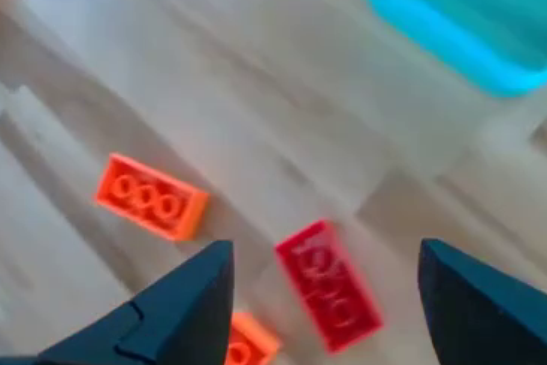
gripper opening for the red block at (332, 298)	0.03 m.
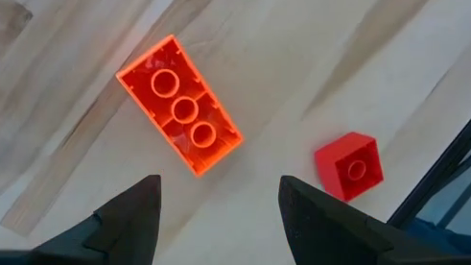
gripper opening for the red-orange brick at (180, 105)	0.03 m.
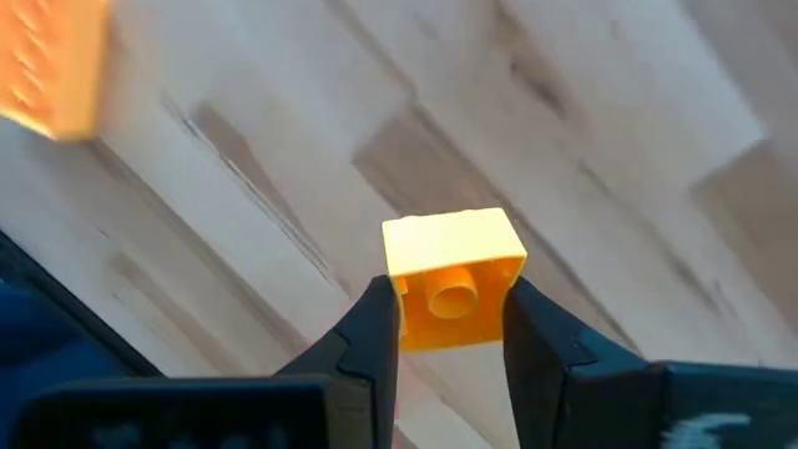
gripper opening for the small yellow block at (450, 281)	0.03 m.
